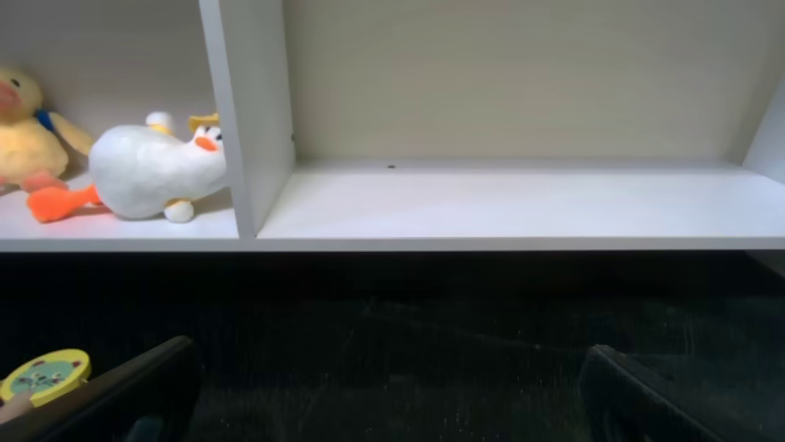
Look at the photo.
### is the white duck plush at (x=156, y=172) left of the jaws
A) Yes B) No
A) Yes

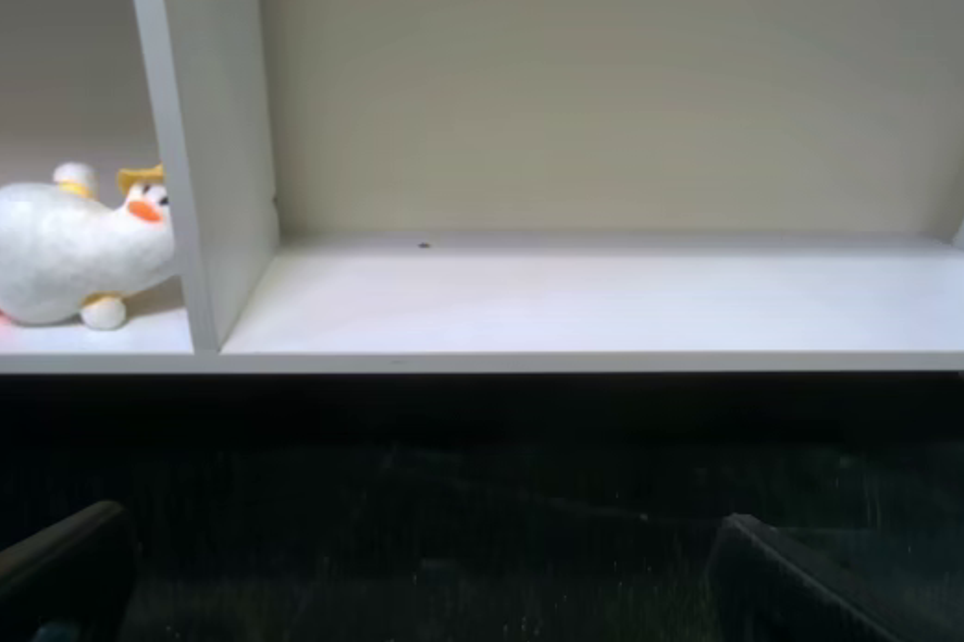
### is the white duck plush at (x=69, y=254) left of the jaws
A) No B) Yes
B) Yes

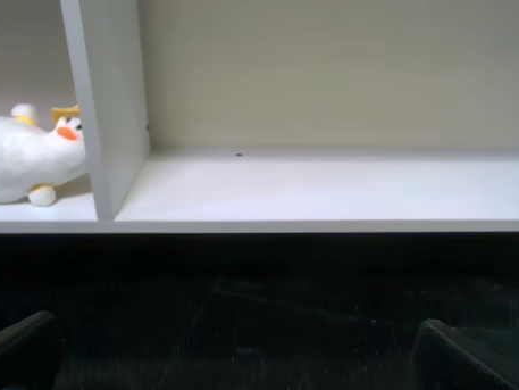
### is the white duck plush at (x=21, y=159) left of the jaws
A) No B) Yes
B) Yes

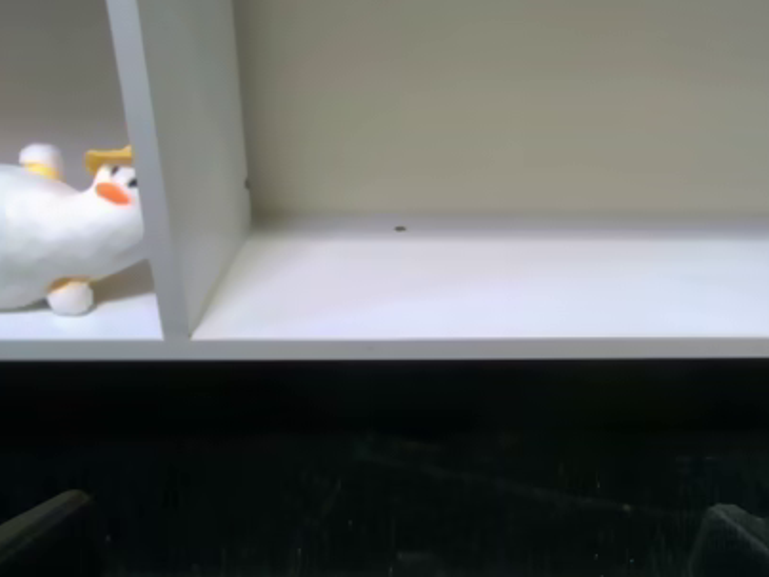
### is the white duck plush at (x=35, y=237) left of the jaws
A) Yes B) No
A) Yes

